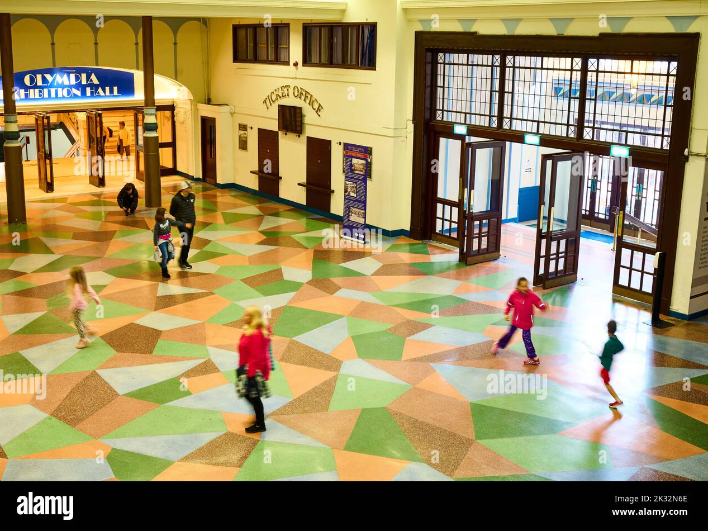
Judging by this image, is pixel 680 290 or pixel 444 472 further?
pixel 680 290

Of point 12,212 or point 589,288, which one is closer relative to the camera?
point 589,288

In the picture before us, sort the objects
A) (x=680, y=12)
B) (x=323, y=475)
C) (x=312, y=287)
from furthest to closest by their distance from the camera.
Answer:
(x=312, y=287)
(x=680, y=12)
(x=323, y=475)

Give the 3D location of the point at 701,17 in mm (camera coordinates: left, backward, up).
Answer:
(-5137, -11154, 3677)

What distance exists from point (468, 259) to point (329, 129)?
5403 millimetres

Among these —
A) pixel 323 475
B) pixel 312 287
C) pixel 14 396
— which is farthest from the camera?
pixel 312 287

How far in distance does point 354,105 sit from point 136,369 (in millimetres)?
9331

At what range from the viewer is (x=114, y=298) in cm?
1293

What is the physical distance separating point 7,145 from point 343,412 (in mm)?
11999

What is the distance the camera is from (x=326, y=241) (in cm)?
1676

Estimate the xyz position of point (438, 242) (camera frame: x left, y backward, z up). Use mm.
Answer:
(-1878, -16755, 516)

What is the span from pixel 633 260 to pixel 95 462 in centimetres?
1062

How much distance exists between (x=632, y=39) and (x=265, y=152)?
440 inches

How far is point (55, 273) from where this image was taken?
46.7 ft

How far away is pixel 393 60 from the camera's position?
1617 centimetres

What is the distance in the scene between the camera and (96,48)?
2014cm

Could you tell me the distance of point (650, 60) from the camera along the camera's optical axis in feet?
39.6

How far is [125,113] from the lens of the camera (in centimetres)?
2450

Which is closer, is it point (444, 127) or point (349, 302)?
point (349, 302)

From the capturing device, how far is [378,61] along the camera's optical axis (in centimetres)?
1658

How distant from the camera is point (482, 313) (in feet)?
40.8

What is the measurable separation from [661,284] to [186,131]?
15528 mm

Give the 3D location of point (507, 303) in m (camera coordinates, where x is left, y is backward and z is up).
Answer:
(-2.20, -10.80, -0.54)
